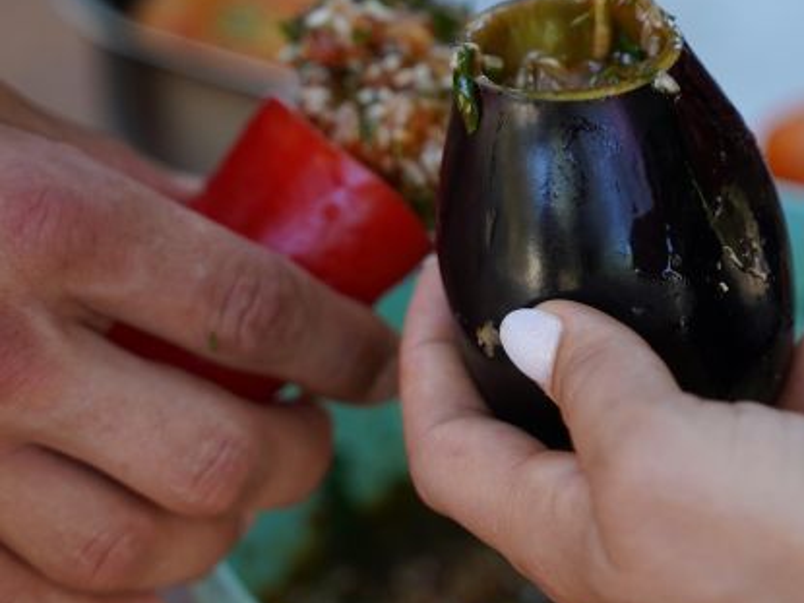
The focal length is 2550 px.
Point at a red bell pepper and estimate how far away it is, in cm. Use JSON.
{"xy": [299, 223], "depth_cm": 61.8}
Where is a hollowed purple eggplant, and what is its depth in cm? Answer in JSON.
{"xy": [609, 206], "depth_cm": 53.6}
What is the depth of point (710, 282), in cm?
54.7
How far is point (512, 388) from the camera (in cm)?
56.1
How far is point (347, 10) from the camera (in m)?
0.637
